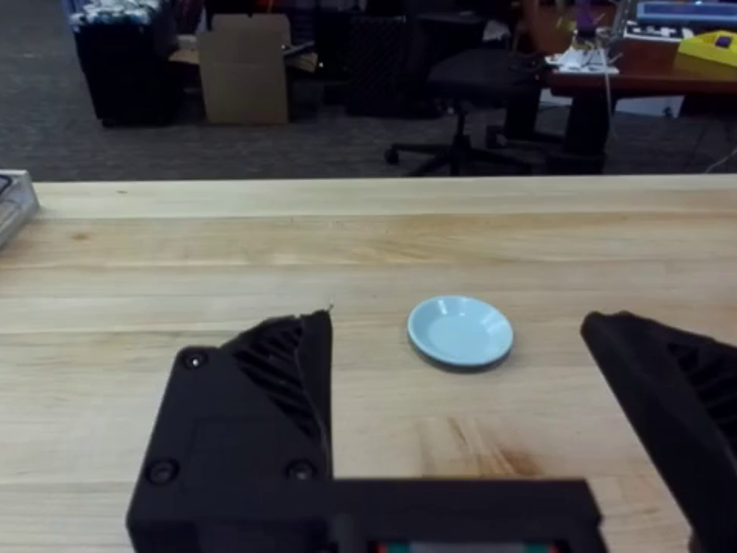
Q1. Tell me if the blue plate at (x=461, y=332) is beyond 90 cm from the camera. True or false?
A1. False.

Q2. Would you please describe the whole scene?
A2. A black gripper reaches over a pale wooden tabletop, with a small light blue dish between its fingers. Beyond the table is a dim room with a grey floor, a dark office chair, a cardboard piece and a reddish-brown desk with assorted items on it. The corner of another object is just visible at the left edge of the table.

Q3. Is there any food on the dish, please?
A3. No, the dish is empty.

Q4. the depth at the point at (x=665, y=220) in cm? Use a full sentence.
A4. The scene depth at the point at (x=665, y=220) is 60.4 cm.

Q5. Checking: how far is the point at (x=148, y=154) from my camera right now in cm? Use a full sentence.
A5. From where the picture was taken, the point at (x=148, y=154) is about 286.9 cm away.

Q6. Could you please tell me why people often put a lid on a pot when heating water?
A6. A lid keeps heat from escaping, so the water boils faster.

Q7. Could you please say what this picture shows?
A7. A black robotic gripper is held over a light wooden table with a small, shallow, pale blue dish on it.

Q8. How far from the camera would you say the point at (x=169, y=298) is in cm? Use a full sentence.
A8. The depth of the point at (x=169, y=298) is 47.7 cm.

